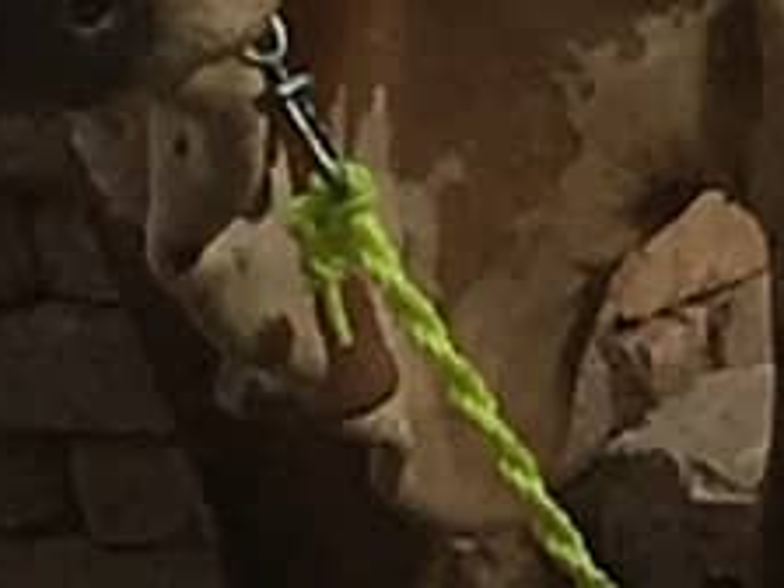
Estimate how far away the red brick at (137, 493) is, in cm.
427.7
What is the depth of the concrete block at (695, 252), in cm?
447.7
